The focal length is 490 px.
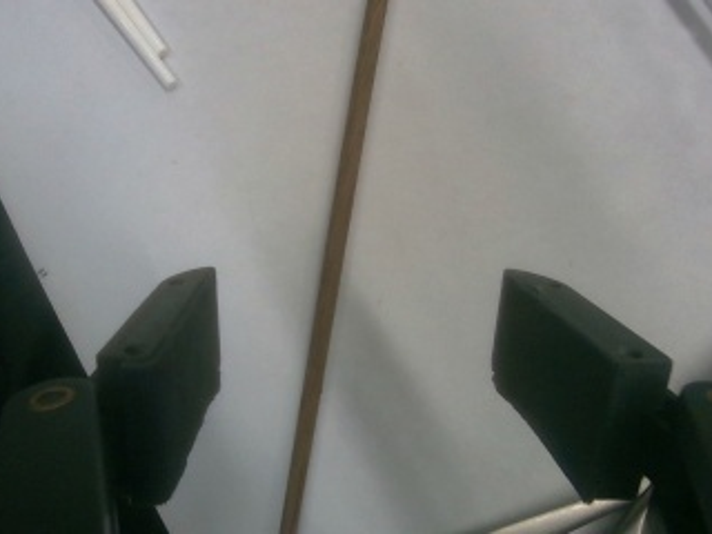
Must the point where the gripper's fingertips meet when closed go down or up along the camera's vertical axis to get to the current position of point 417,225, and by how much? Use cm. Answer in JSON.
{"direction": "up", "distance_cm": 2.0}

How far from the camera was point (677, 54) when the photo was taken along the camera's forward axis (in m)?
0.186

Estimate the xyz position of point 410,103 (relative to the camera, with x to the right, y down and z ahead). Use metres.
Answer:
(0.019, -0.057, 0.170)

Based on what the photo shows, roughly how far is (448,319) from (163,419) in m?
0.111

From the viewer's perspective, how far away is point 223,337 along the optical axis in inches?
5.93

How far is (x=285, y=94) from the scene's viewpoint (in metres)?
0.165

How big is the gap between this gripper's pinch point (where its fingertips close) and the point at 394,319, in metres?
0.049

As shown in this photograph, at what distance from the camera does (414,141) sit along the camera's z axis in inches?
6.62

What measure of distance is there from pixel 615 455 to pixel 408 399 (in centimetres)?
8.7

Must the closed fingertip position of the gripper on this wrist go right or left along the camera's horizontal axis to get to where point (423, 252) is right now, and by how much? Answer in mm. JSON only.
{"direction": "right", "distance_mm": 23}

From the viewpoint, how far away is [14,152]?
0.491 feet

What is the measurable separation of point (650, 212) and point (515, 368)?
115mm

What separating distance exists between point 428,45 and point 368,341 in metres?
0.106

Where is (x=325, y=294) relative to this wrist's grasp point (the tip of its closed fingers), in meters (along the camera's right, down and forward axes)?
(-0.009, 0.002, 0.044)

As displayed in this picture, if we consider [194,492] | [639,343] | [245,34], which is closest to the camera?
[639,343]

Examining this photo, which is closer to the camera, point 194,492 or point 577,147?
point 194,492

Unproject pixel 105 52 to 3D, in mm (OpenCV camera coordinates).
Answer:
(-86, -74, 158)

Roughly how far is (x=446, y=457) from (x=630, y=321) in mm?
77

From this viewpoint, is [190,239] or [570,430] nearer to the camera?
[570,430]

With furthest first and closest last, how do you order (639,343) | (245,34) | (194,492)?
(245,34) > (194,492) > (639,343)

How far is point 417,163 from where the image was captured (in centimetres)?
16.7

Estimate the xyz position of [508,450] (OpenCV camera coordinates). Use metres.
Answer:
(0.048, 0.058, 0.158)

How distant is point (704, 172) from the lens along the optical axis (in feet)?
0.593

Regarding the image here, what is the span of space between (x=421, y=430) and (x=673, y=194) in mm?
120

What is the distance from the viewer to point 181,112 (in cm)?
15.9

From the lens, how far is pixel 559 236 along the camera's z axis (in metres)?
0.170

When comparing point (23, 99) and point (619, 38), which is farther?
point (619, 38)
